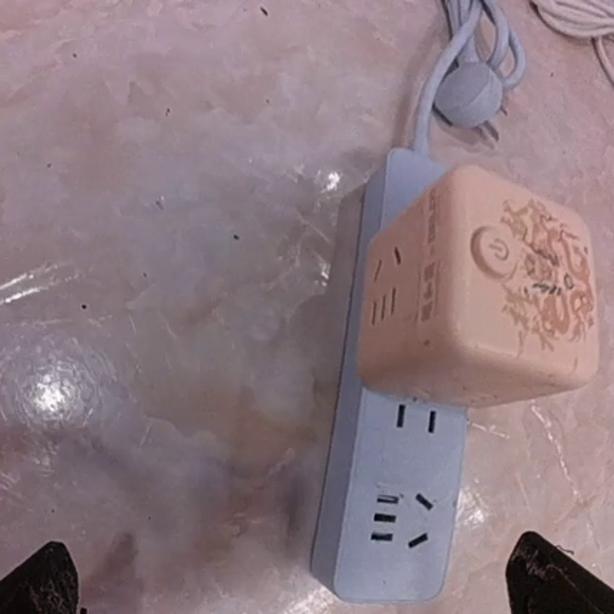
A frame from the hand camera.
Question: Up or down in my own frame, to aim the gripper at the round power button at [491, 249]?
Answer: For pointing at the round power button at [491, 249], the required vertical shift in the gripper frame is up.

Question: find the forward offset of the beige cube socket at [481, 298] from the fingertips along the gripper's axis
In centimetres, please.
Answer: I'd say 4.4cm.

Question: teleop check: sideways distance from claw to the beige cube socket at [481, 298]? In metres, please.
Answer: 0.046m to the right to line up with the beige cube socket at [481, 298].

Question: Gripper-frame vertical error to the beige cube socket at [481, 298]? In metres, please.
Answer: The TCP, moving up or down in the end effector's frame to center on the beige cube socket at [481, 298], needs to go 0.041m up.

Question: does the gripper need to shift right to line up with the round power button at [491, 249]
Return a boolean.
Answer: True

